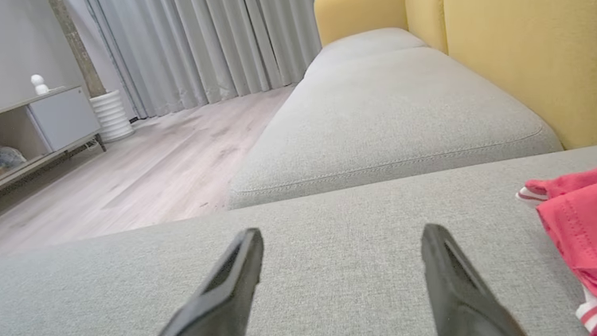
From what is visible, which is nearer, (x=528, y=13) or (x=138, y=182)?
(x=528, y=13)

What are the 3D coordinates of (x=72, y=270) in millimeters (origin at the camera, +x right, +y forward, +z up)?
(-247, 440, -113)

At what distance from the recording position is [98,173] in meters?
2.534

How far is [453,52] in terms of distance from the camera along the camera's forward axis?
1414 mm

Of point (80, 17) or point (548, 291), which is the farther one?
point (80, 17)

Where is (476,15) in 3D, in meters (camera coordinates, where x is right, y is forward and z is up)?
(0.477, 1.051, 0.409)

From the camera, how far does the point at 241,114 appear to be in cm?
309.1

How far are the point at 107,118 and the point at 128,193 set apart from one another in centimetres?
160.3

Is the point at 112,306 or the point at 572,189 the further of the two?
the point at 112,306

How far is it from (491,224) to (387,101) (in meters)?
0.534

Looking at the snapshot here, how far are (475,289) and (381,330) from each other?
162 millimetres

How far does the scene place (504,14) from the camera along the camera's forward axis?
0.825 m

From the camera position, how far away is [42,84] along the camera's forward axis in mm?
2904

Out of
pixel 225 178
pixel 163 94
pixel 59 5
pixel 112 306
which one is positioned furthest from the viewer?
pixel 163 94

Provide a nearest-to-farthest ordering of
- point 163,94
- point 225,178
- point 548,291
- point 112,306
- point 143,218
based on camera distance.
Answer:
point 548,291, point 112,306, point 143,218, point 225,178, point 163,94

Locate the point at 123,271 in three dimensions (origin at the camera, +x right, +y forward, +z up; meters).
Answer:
(-0.173, 0.397, -0.103)

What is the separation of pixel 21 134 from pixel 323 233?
2850 mm

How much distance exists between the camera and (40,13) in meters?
3.271

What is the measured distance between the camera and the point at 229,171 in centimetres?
188.7

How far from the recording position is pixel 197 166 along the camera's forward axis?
2107 millimetres

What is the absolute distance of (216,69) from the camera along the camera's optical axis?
3900mm

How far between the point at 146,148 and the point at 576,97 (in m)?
2.728

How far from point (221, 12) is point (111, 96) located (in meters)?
1.207
